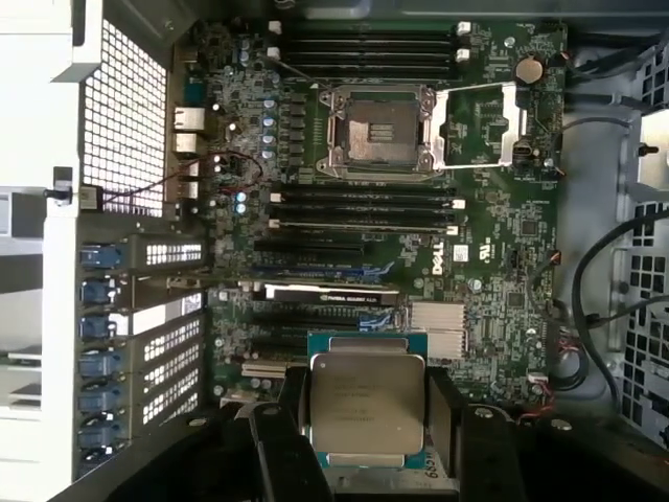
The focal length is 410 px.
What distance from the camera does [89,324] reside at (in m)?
0.232

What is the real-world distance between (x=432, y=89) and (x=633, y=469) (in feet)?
0.983

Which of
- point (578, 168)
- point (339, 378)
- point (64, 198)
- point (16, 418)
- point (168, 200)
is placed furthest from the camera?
point (16, 418)

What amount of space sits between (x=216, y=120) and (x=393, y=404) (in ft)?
0.904

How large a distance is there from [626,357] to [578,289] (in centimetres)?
6.8

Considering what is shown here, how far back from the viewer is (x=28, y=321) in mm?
382

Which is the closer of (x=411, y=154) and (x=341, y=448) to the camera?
(x=341, y=448)

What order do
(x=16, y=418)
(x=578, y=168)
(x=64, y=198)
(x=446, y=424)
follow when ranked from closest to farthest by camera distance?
(x=446, y=424), (x=64, y=198), (x=578, y=168), (x=16, y=418)

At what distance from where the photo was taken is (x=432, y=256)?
0.336 meters

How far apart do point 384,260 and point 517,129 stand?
0.455 ft

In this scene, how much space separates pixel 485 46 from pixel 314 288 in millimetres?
237

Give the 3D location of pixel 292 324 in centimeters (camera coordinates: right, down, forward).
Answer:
(-3.6, 5.7, 34.5)

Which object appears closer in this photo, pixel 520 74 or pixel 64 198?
pixel 64 198

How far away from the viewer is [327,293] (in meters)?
0.272

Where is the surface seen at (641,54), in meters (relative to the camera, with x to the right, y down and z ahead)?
(0.247, -0.162, 0.330)

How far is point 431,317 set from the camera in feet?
1.086

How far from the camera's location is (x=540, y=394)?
33.1cm

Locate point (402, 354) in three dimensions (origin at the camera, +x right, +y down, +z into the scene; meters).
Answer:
(0.025, 0.037, 0.156)

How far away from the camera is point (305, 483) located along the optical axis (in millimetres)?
78

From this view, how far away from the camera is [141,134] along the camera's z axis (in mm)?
279

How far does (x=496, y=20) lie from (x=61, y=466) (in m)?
0.411

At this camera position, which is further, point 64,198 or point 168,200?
point 168,200

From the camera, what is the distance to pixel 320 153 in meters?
0.339
